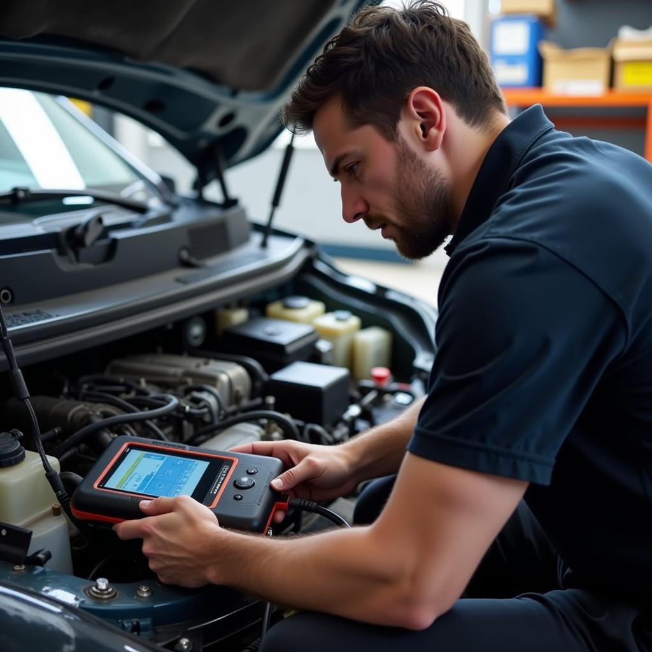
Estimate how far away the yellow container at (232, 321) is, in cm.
199.0
